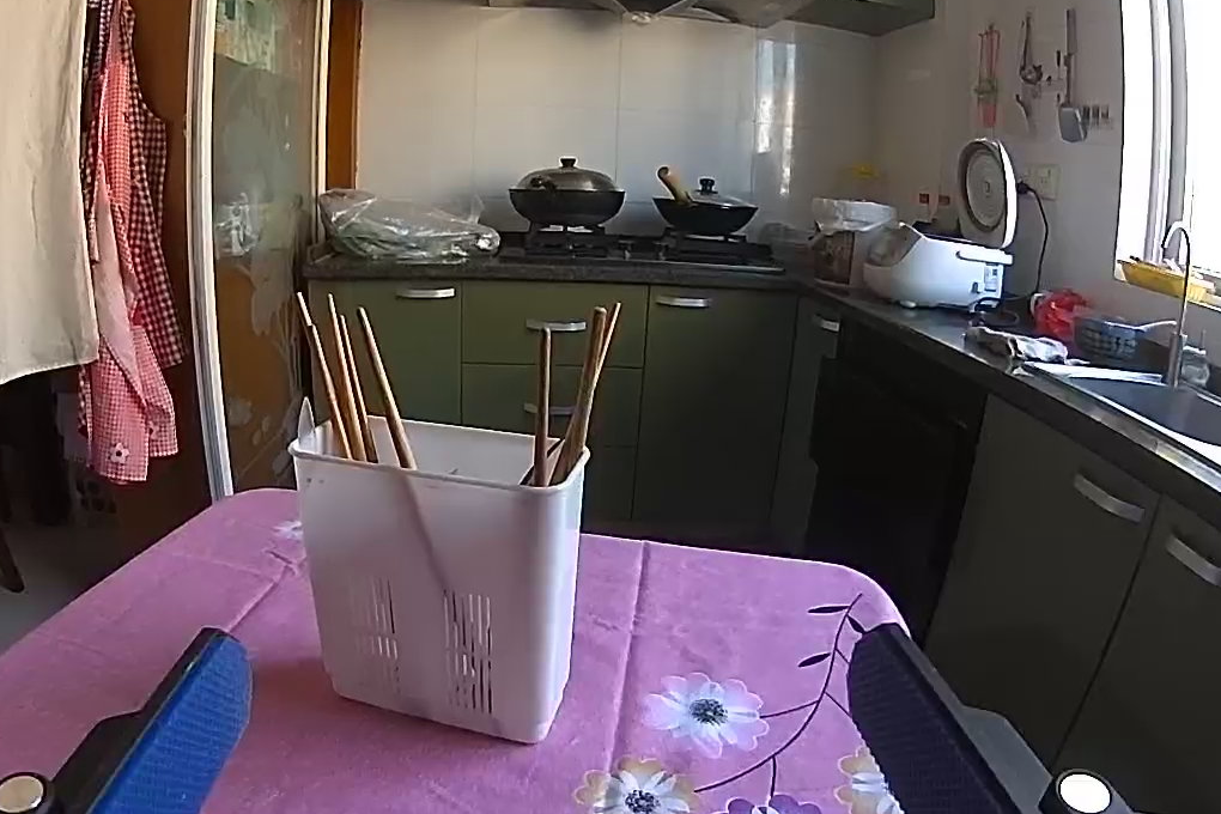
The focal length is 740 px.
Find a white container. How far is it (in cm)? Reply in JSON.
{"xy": [442, 573], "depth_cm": 34.8}
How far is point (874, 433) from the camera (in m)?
1.356
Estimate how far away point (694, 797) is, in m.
0.339
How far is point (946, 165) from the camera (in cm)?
183.0
